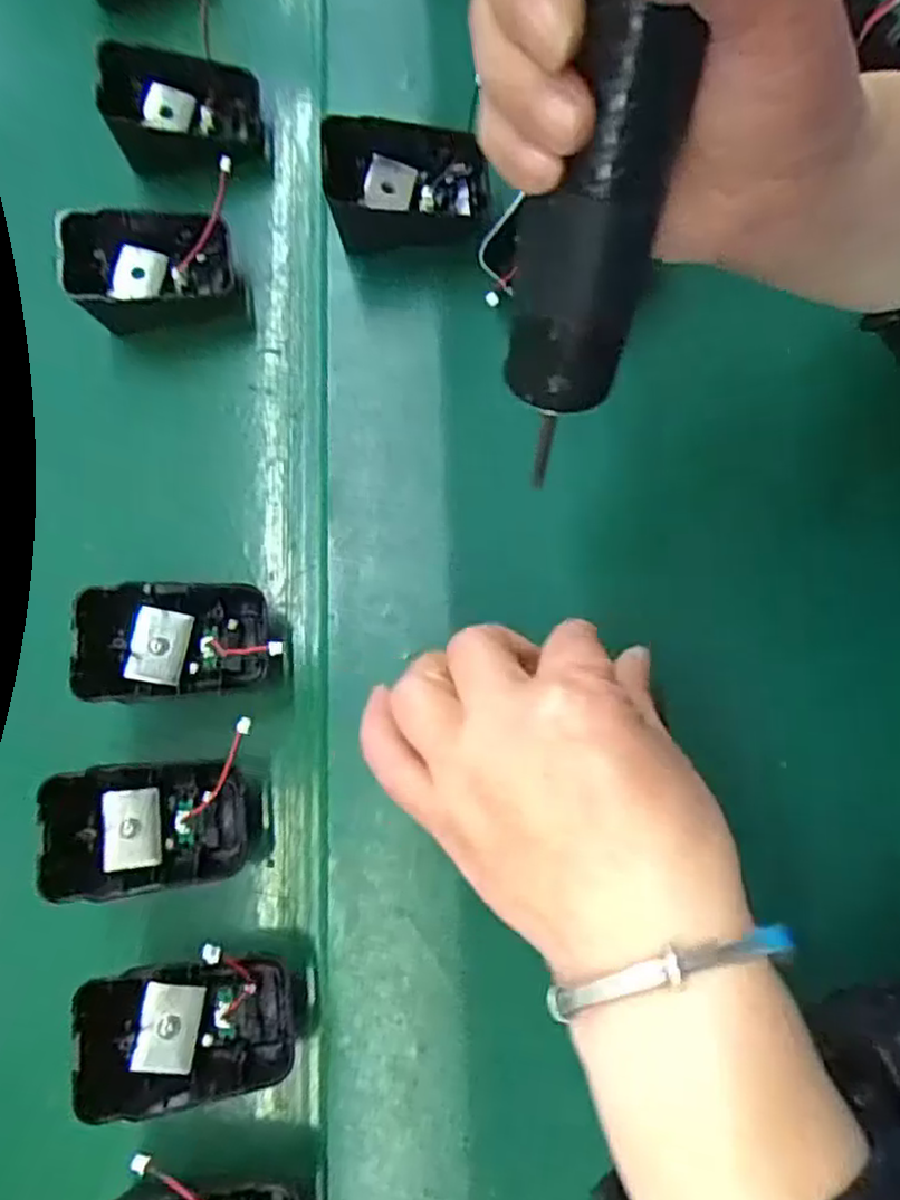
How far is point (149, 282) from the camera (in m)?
0.321
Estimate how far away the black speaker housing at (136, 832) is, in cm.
28.7
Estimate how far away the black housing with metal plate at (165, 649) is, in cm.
29.7
